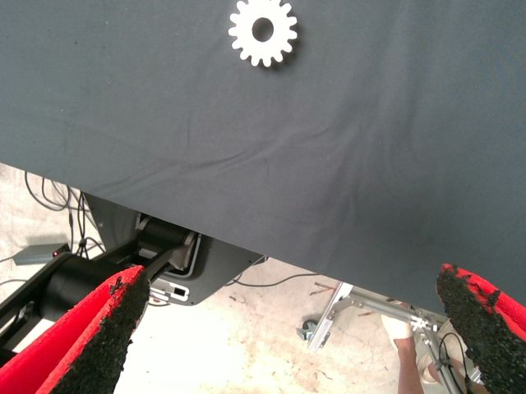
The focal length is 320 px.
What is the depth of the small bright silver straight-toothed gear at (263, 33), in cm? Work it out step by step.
Actual size ≈ 5.0 cm
Opposite edges: (228, 33), (296, 33)
Apparent size = 296 - 228 = 68 px
Depth = focal length · actual size / apparent size = 320 · 5.0 / 68 = 23.5 cm
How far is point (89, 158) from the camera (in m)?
0.298
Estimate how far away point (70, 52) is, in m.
0.268
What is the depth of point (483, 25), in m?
0.236
